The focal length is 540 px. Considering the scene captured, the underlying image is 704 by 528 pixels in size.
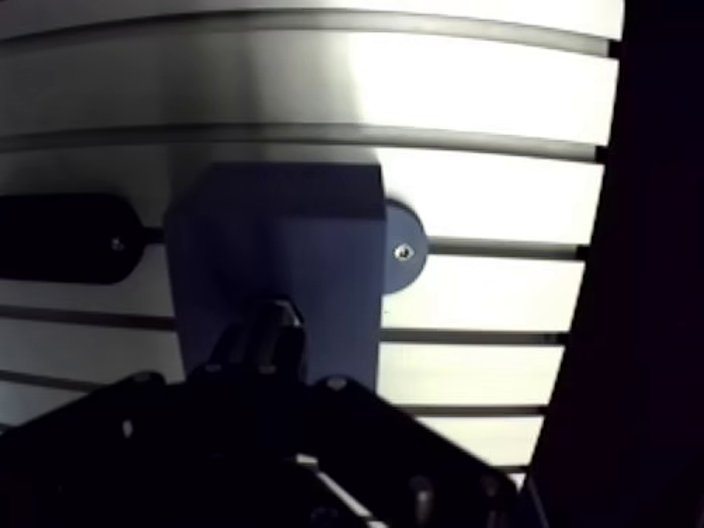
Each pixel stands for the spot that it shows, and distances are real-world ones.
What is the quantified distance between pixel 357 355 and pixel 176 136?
131 mm

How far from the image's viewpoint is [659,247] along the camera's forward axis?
1.280 meters

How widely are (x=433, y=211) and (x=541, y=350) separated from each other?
0.327ft

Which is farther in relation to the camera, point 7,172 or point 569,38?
point 7,172

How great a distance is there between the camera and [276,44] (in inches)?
8.30

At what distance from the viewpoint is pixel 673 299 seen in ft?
4.418

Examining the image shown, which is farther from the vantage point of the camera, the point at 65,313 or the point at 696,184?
the point at 696,184

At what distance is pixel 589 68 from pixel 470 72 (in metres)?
0.055

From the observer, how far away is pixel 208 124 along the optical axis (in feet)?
0.758

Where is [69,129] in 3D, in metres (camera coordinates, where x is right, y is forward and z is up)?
(-0.135, 0.226, 0.065)

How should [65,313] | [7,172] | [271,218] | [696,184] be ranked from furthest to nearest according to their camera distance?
[696,184]
[65,313]
[7,172]
[271,218]

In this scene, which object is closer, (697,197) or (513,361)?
(513,361)

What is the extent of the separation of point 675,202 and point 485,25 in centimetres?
128.8

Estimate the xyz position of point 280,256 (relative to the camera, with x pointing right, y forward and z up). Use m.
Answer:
(-0.023, 0.175, 0.003)

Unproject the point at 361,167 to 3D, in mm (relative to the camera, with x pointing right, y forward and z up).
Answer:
(4, 223, 40)

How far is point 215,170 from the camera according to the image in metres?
0.217

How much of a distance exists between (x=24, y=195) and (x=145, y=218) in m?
0.071

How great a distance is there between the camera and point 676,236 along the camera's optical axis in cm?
126.6

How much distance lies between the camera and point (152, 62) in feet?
0.701

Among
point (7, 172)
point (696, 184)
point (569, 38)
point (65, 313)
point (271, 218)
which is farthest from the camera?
point (696, 184)

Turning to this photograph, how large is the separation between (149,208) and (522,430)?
23.9cm

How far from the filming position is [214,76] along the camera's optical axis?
0.217 m

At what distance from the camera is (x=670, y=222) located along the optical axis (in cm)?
125.0
